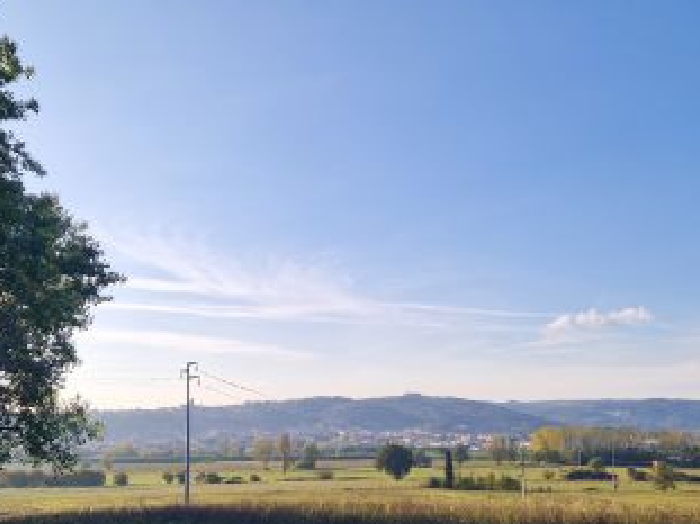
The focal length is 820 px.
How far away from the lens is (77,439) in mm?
32192

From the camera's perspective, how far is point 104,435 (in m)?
34.5

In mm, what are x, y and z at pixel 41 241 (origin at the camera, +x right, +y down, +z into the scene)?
(-8012, -510, 20938)

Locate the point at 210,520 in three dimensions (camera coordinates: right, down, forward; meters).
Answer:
(-5.37, 9.94, 30.33)

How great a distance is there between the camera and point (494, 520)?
2503 centimetres

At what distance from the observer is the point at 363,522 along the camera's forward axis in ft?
85.3

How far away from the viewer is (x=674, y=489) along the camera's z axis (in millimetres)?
65261

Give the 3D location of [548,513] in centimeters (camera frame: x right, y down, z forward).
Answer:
(639, 818, 2618)

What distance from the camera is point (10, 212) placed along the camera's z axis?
19.6 metres

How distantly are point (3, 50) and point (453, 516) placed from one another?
64.3ft

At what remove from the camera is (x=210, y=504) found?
3710 cm

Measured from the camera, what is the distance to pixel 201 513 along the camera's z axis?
33.0 metres

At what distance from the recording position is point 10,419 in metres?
29.8
